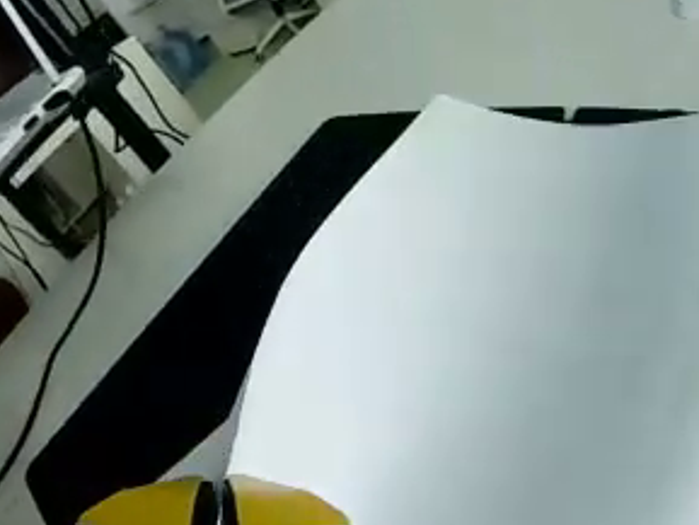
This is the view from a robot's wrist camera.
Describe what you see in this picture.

A gripper with yellow fingertips is at the edge of a curved white sheet, which is over a flat black item on a pale table, with cables and equipment off to the side.

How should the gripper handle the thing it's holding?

Grip it lightly by the edge and move it slowly so that it doesn't crease or tear.

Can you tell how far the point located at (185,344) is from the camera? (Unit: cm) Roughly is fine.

26

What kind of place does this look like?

It looks like an indoor workspace, such as a lab or office, with a pale tabletop and some cables.

